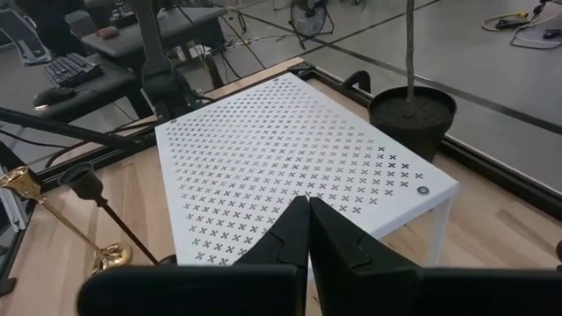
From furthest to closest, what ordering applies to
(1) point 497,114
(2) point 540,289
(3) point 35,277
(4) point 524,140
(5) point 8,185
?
1. (1) point 497,114
2. (4) point 524,140
3. (3) point 35,277
4. (5) point 8,185
5. (2) point 540,289

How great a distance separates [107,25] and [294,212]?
5.222 feet

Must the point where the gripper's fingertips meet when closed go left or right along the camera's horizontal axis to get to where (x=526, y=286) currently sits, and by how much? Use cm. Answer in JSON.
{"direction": "right", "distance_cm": 2.0}

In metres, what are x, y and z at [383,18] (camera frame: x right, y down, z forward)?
(1.344, -1.891, 3.806)

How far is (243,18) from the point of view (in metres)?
4.666

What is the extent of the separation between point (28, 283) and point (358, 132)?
55.4 cm

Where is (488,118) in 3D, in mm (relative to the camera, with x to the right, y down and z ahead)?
(1349, -274, 1857)

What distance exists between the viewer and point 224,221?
25.1cm

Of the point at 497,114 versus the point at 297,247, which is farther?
the point at 497,114

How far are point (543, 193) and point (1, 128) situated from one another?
3.192 ft

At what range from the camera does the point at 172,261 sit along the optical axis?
1.362 ft

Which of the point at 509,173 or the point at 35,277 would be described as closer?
the point at 509,173

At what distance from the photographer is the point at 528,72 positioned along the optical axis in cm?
215.5

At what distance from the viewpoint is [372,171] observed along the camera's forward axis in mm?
259

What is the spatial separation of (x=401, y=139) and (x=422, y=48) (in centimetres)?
305.2

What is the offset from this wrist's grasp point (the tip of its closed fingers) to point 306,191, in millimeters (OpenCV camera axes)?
(11, 10, 148)

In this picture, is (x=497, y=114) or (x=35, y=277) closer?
(x=35, y=277)

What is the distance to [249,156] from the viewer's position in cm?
31.7

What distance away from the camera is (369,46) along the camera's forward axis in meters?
3.262

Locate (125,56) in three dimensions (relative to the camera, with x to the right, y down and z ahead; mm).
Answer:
(-540, -353, 968)

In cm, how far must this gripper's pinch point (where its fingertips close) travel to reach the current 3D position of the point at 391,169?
16.9

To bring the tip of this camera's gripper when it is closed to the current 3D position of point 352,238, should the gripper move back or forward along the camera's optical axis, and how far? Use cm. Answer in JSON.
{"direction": "back", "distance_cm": 3.9}

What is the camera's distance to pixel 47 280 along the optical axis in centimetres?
44.6

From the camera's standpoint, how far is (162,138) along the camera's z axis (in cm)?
39.2

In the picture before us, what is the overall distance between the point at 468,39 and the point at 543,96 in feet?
3.953

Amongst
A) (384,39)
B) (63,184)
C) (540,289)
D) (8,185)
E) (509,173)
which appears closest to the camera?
(540,289)

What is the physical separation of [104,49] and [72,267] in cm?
89.3
